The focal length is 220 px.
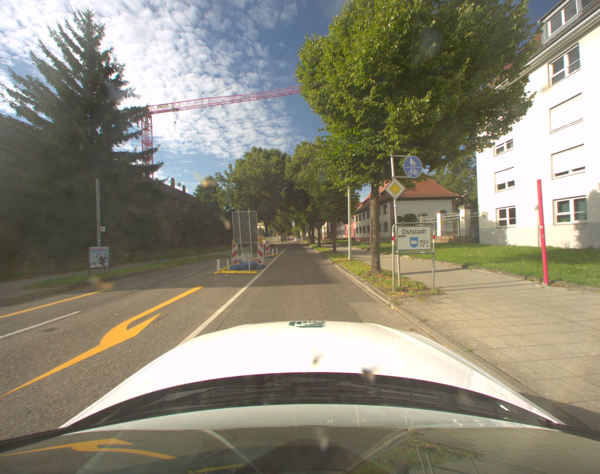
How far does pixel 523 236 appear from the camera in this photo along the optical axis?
15.2 m

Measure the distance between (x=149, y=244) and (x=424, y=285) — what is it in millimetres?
18540

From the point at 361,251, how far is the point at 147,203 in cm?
1796

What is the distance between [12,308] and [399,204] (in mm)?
38361

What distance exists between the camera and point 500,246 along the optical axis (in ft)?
46.5

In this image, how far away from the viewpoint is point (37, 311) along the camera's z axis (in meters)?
4.98

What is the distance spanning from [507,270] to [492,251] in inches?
254

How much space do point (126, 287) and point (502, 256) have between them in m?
14.1

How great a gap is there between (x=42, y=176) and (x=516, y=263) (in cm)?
2336

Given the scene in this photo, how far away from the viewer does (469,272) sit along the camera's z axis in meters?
7.47

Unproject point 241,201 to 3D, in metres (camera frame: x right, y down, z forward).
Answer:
(-7.30, -3.85, 25.95)

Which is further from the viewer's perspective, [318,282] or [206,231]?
[206,231]

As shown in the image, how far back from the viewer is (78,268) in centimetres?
1139

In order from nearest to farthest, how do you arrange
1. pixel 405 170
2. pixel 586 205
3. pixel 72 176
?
pixel 405 170
pixel 586 205
pixel 72 176

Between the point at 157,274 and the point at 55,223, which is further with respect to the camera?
the point at 55,223

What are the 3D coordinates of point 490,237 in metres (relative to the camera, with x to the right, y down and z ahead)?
(14.74, 0.17, 17.72)

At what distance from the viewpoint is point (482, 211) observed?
18412 millimetres

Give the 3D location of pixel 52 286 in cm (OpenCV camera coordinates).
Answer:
(-808, 162, 721)

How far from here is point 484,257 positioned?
9726mm

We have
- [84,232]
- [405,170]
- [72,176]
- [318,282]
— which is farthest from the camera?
[72,176]

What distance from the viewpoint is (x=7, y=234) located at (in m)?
12.6

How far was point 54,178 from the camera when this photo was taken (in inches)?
604

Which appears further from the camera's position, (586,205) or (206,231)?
(206,231)
